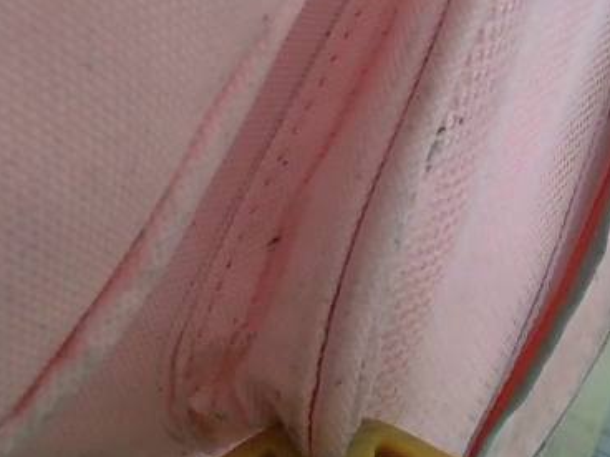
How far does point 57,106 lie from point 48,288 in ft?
0.070

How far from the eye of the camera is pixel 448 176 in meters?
0.081

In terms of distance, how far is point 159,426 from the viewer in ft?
0.325

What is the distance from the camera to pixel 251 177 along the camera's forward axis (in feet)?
0.303

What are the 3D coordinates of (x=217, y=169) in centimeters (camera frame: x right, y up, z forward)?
(-1.2, 0.8, 9.0)

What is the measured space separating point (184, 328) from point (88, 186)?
1.12 inches

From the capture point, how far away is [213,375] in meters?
0.096

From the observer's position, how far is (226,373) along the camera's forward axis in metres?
0.094

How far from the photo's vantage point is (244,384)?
0.089 m

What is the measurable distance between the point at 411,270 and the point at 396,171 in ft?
0.044

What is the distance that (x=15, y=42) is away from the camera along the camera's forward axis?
6.5cm

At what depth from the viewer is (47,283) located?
7.6 cm

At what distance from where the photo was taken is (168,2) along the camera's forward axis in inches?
2.93

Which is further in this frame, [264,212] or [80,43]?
[264,212]

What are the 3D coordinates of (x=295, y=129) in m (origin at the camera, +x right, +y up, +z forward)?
(-0.001, 0.014, 0.090)

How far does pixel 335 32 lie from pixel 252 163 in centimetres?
2.2

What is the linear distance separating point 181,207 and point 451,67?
0.039m

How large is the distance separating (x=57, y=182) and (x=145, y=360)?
3.1cm

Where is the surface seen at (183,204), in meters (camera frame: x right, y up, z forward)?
(-0.016, 0.003, 0.086)
